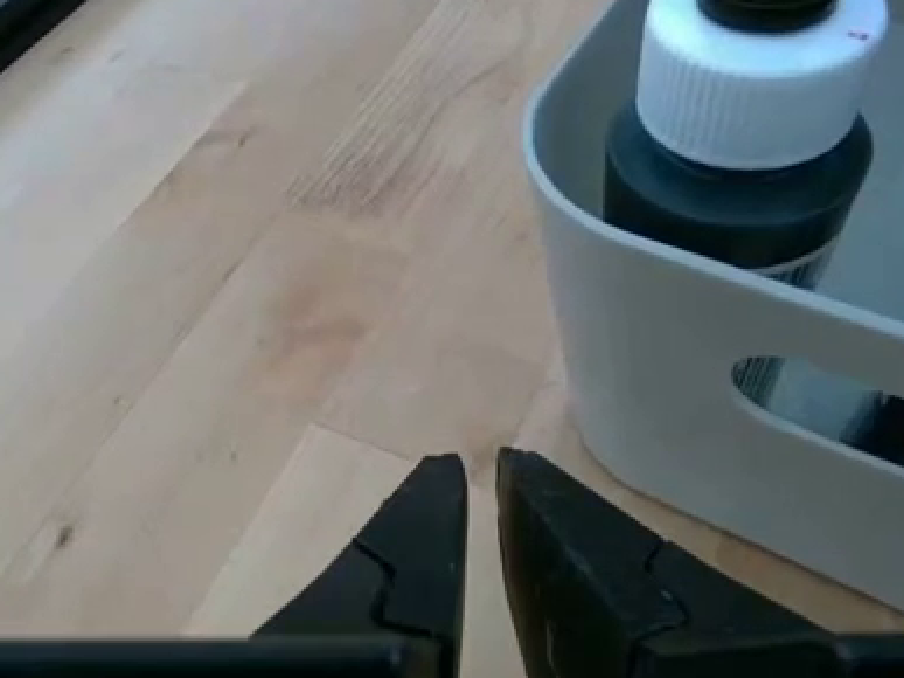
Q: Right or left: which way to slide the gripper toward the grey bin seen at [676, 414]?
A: Right.
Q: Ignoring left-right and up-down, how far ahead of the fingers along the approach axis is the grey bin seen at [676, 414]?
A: About 0.5 inches.
